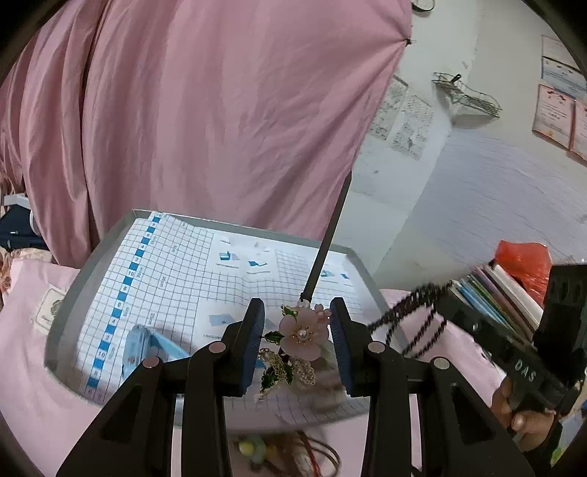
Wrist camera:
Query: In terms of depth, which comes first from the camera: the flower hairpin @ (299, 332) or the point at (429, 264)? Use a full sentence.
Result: When the flower hairpin @ (299, 332) and the point at (429, 264) are compared by distance to the camera, the closer is the flower hairpin @ (299, 332).
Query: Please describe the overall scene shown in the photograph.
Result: A black gripper extends over a grey tray lined with a white sheet bearing a blue printed pattern, which rests on a pink surface. A pink curtain hangs behind the tray, and papers are attached to the pale wall on the right. A stack of books or folders with a red item on top stands at the right, near a person's hand.
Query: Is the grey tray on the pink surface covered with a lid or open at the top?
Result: Open at the top.
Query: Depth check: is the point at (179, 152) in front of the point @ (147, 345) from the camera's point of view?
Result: no
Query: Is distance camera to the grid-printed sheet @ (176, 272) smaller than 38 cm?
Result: yes
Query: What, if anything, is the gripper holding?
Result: The gripper is holding a dark stick-like ornament decorated with a pink flower.
